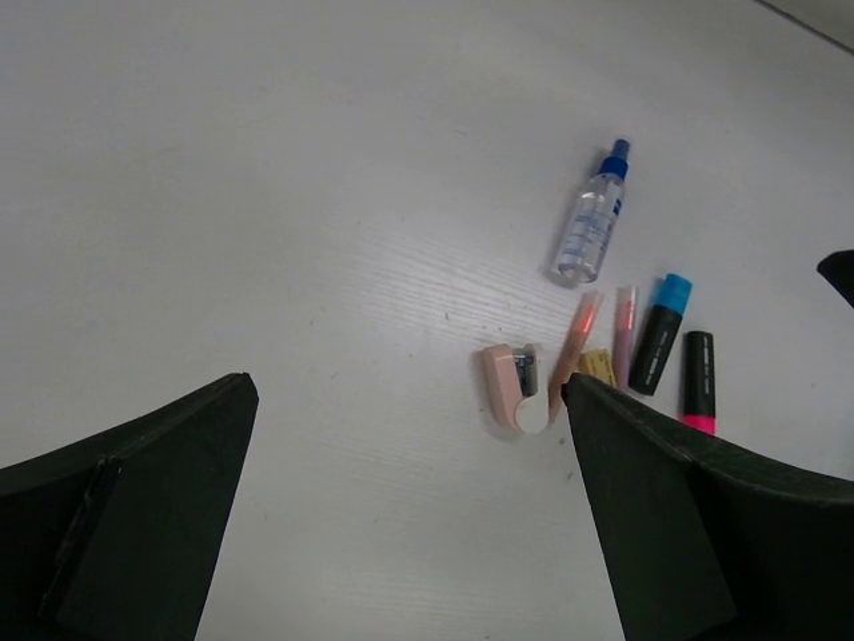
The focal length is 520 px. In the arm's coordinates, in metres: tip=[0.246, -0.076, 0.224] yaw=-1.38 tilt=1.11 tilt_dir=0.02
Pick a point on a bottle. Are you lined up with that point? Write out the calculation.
Bottle: pixel (585, 239)
Spot straight below the gripper: (324, 411)
Offset right in the image ≈ 0.190 m
Offset up in the image ≈ 0.128 m
Image right, in the arm's axes = (cos(yaw), sin(yaw)) = (cos(-1.38), sin(-1.38)) = (0.190, -0.982)
Image up, in the arm's axes = (-sin(yaw), cos(yaw)) = (0.982, 0.190)
Move = offset right × image right + offset up × image up = 0.190 × (0.190, -0.982) + 0.128 × (0.982, 0.190) = (0.162, -0.162) m
Goal = tip + move = (0.246, -0.076) + (0.162, -0.162) = (0.408, -0.238) m
Distance to move = √(0.162² + (-0.162)²) = 0.229 m
Lined up (within 0.02 m)? 0.229 ≥ 0.02, so no
